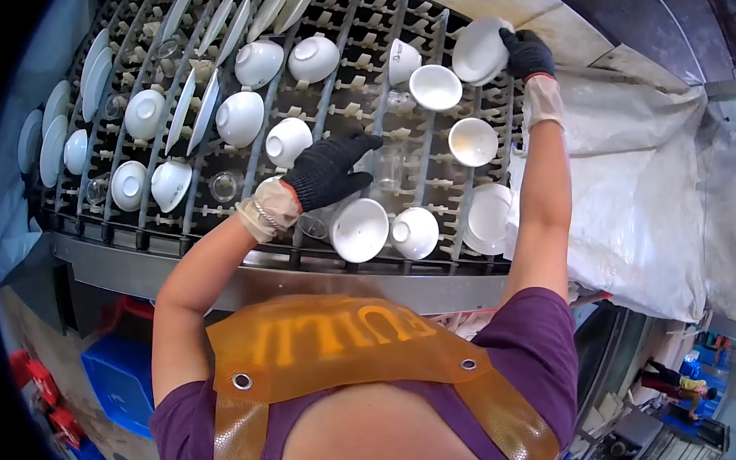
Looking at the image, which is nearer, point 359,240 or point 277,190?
point 277,190

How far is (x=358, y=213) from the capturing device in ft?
1.591

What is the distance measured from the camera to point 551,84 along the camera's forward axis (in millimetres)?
280

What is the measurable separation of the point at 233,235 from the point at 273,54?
1.067 feet

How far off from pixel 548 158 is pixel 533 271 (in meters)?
0.158

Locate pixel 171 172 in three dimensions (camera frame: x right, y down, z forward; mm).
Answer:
(-338, -93, 374)

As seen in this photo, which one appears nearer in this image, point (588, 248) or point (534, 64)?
point (534, 64)

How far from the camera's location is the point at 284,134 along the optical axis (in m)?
0.407

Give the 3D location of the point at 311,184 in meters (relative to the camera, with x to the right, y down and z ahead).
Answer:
(-0.067, -0.052, 0.317)

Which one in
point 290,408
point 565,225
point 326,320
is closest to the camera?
point 290,408

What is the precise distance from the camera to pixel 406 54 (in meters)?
0.413

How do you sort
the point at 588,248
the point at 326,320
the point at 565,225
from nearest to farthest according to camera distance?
the point at 326,320 < the point at 565,225 < the point at 588,248

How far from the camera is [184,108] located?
0.318 meters

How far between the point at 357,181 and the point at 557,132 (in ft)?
0.937

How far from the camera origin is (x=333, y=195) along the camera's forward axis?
33.7 centimetres

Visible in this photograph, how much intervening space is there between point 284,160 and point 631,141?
2.750 feet

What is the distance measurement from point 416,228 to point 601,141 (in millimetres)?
545

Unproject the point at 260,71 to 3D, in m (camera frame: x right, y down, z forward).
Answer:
(-0.194, -0.265, 0.390)

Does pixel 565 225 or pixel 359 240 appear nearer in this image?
pixel 565 225

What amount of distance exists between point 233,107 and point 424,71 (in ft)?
1.080

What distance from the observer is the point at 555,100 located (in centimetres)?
28.1

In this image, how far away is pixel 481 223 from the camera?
529 mm

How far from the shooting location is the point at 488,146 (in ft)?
1.554
